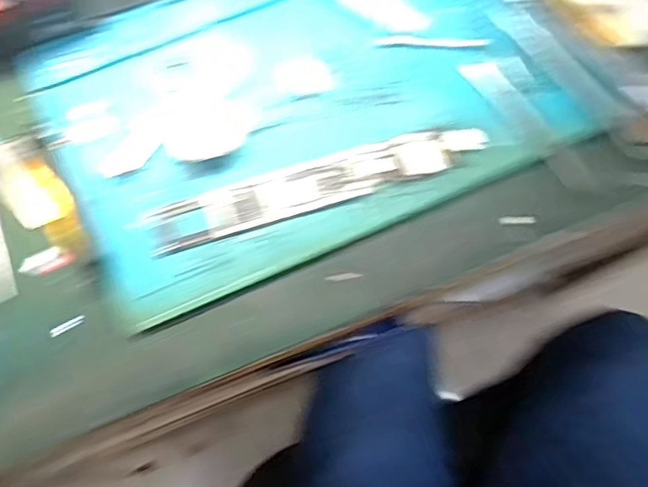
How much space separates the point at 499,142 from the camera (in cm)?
38.0

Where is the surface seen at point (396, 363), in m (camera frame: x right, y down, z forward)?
(0.070, 0.120, 0.529)

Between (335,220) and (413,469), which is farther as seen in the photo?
(413,469)

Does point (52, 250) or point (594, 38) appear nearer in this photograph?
point (52, 250)

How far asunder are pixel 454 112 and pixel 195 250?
20.8 cm

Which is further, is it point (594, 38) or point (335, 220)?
point (594, 38)

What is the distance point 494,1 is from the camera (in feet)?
1.429

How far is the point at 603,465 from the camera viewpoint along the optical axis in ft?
2.312

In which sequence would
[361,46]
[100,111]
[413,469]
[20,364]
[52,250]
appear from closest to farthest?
[20,364] → [52,250] → [100,111] → [361,46] → [413,469]

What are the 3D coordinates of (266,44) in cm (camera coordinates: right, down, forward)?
(-4.5, -15.0, 39.9)

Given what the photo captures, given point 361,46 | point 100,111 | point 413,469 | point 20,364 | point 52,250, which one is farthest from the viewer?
point 413,469

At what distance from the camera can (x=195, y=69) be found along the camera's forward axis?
0.382 m

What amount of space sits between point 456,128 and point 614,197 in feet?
0.358

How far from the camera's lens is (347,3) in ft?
1.375

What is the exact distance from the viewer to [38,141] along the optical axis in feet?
1.182

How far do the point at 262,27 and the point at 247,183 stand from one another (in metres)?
0.130

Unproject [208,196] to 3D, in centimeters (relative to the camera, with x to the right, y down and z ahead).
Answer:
(-8.0, -3.3, 35.3)

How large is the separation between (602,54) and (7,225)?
0.445 m

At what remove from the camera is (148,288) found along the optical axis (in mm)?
329

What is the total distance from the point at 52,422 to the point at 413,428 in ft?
1.160

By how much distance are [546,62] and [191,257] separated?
0.947ft

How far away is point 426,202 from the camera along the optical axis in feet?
1.189

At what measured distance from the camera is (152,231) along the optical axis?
0.342 m
